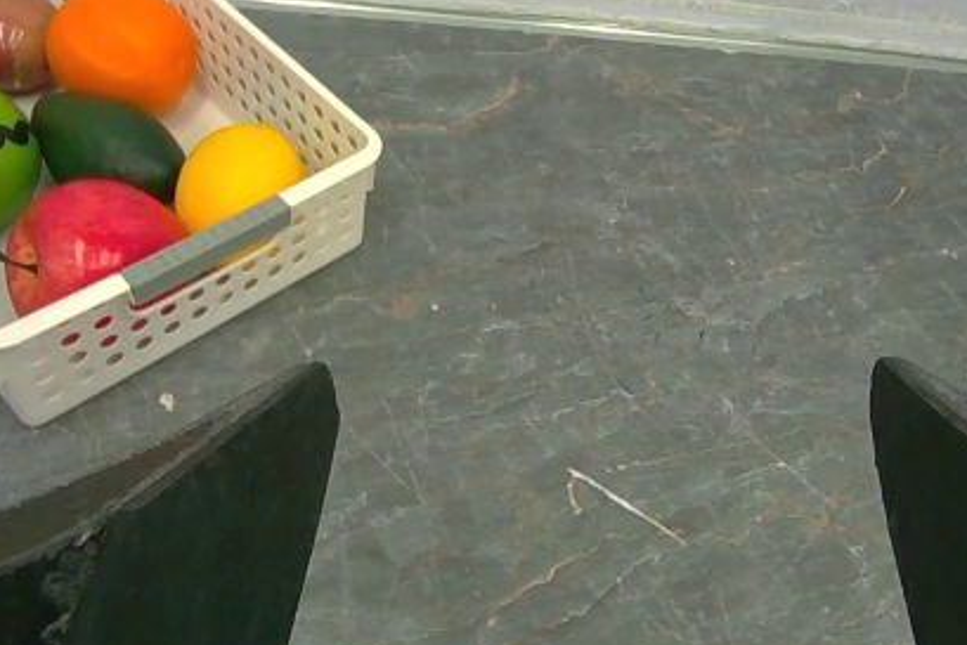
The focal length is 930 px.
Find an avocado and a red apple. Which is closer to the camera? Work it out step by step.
Avocado: at (95, 138), depth ≈ 47.7 cm
Red apple: at (86, 227), depth ≈ 41.7 cm
Depths: 41.7 < 47.7
Closer to the camera: red apple
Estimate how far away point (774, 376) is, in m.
0.54
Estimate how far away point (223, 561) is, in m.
0.10
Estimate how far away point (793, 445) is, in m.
0.51
